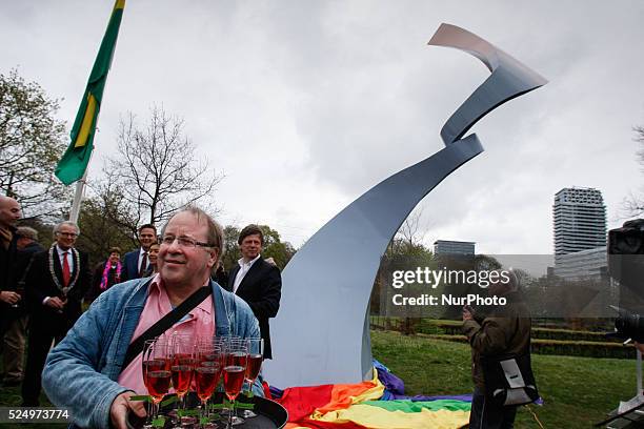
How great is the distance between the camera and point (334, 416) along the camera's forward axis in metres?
4.82

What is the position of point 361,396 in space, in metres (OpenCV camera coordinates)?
(0.52, 2.41, 5.51)

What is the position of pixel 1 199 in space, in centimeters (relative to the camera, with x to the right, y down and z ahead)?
(-307, -15, 399)

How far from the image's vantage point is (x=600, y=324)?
15555 mm

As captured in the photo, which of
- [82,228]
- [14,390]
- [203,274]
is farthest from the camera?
[82,228]

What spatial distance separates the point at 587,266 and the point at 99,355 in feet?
29.6

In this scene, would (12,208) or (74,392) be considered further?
(12,208)

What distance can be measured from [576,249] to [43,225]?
23984 mm

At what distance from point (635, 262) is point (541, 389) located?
17.6 feet

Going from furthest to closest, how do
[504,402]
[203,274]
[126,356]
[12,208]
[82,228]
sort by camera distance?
[82,228] > [12,208] > [504,402] > [203,274] > [126,356]

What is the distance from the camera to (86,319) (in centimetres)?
154

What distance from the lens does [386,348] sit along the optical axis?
11445 millimetres

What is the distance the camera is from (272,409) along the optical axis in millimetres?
1429

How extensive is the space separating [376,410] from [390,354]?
570cm

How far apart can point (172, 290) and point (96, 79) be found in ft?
25.4

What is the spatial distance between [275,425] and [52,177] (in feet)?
71.6

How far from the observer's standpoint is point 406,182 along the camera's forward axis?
651 cm

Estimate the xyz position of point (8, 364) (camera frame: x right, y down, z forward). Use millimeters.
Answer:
(-4132, 1979, 5500)

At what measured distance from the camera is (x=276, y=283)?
4.54 m

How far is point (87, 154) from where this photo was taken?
754 centimetres

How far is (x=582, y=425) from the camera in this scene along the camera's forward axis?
5.48 metres

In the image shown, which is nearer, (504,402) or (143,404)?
(143,404)

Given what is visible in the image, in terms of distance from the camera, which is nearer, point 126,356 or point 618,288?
point 126,356
